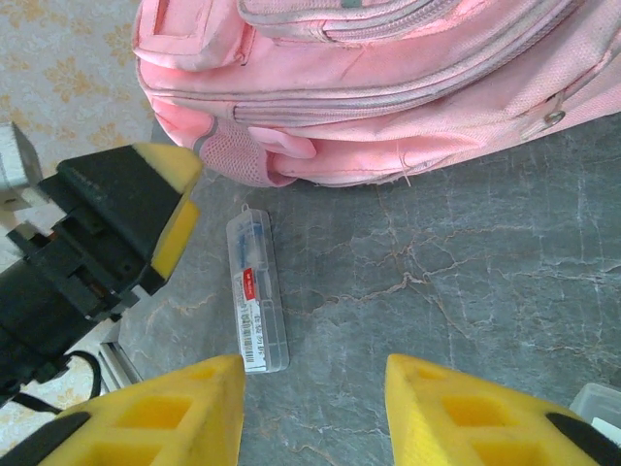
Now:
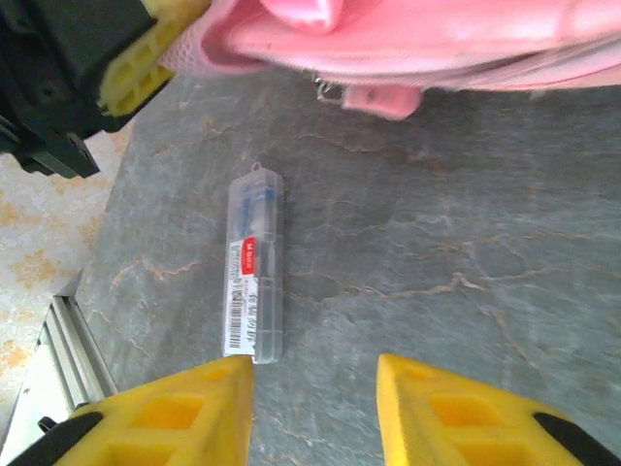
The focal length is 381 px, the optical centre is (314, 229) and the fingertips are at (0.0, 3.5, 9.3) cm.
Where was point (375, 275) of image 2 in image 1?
[348, 284]
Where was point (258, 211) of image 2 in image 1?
[251, 245]
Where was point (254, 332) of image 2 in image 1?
[263, 346]
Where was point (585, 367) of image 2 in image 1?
[502, 332]
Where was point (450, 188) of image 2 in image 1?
[391, 205]
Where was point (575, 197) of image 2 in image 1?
[477, 199]
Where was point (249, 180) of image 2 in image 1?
[241, 219]
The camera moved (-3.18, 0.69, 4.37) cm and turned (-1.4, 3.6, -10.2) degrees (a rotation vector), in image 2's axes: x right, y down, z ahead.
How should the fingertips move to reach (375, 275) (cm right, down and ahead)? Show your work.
In image 1: (348, 284)
Lens distortion: small
Corrected for the turn = (348, 284) rotated by (1.4, -3.6, 10.2) degrees = (315, 277)
Disparity in x = 315 - 375 = -60 px
Pixels from centre = 315 - 314 = 1 px
Depth = (focal length * move right - pixels from centre * move ahead) / disparity = (381 * (-3.18) - 1 * 4.37) / (-60) = (-1211.58 - 4.37) / (-60) = -1215.95 / (-60) = 20.3 cm
Right of the camera = (x - centre x) * depth / focal length = (375 - 314) * 20.3 / 381 = 3.3 cm
Down from the camera = (y - centre y) * depth / focal length = (275 - 229) * 20.3 / 381 = 2.5 cm
From the fingertips = (right, down, depth) - fingertips = (3.3, 2.5, 20.3) - (0.0, 3.5, 9.3) = (3.3, -1.0, 11.0) cm
Would the fingertips close on that exact spot? no
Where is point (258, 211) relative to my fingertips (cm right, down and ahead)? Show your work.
In image 1: (251, 245)
Lens distortion: small
Corrected for the turn = (251, 245) rotated by (1.4, -3.6, 10.2) degrees = (225, 222)
Disparity in x = 225 - 258 = -33 px
Pixels from centre = 225 - 314 = -89 px
Depth = (focal length * move right - pixels from centre * move ahead) / disparity = (381 * (-3.18) - (-89) * 4.37) / (-33) = (-1211.58 - (-388.93)) / (-33) = -822.65 / (-33) = 24.9 cm
Right of the camera = (x - centre x) * depth / focal length = (258 - 314) * 24.9 / 381 = -3.7 cm
Down from the camera = (y - centre y) * depth / focal length = (211 - 229) * 24.9 / 381 = -1.2 cm
From the fingertips = (right, down, depth) - fingertips = (-3.7, -1.2, 24.9) - (0.0, 3.5, 9.3) = (-3.7, -4.7, 15.6) cm
Would the fingertips close on that exact spot? no
